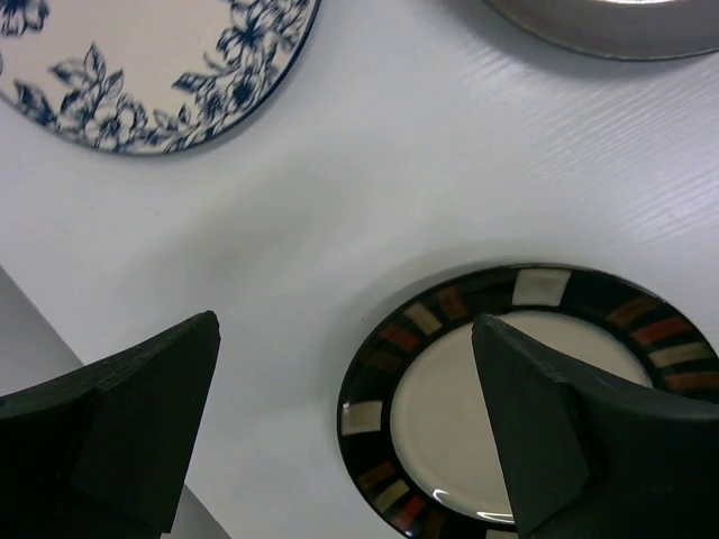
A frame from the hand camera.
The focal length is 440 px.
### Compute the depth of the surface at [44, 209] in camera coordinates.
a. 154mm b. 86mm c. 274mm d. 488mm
c

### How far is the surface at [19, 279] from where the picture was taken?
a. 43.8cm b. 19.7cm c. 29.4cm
c

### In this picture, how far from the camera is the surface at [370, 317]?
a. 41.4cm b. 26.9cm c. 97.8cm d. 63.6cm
b

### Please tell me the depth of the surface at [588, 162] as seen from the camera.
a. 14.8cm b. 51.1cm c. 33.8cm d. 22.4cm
d

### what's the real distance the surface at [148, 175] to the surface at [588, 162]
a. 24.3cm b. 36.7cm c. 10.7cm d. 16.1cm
a

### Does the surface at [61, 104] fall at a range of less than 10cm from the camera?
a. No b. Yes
a

